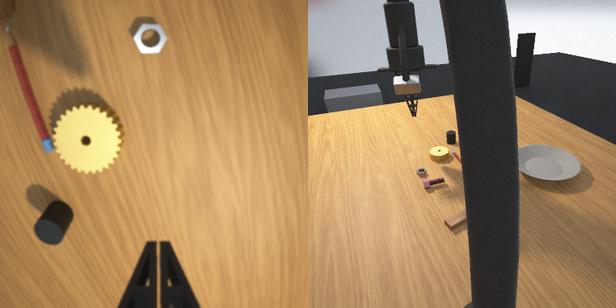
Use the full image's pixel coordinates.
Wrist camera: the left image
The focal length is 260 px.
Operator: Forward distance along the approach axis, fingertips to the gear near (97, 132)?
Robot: 9.0cm
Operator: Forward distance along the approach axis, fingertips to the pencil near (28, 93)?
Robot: 10.3cm
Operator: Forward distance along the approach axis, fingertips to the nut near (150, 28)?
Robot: 10.0cm
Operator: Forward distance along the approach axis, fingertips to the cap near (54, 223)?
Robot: 7.6cm
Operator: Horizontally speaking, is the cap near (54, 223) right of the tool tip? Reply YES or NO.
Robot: NO
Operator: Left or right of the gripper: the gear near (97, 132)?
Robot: Left
